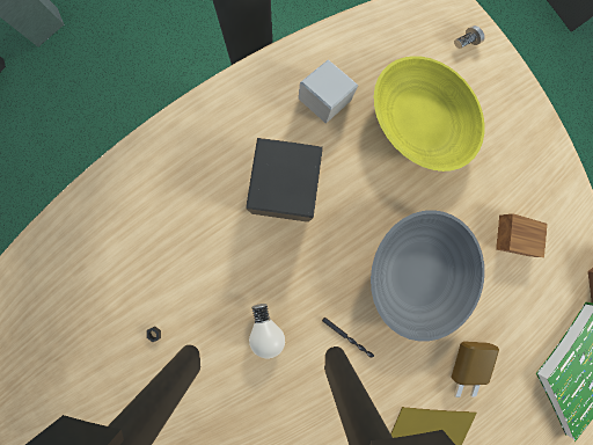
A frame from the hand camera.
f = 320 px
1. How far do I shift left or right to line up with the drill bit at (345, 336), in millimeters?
Right by 67 mm.
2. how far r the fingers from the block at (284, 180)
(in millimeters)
Approx. 133 mm.
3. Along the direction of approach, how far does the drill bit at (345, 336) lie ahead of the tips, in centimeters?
Approx. 12.7 cm.
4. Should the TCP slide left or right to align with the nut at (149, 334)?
Left.
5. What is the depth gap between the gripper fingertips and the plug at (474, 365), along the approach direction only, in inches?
Approx. 4.3 in.
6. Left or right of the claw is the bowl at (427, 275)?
Right.
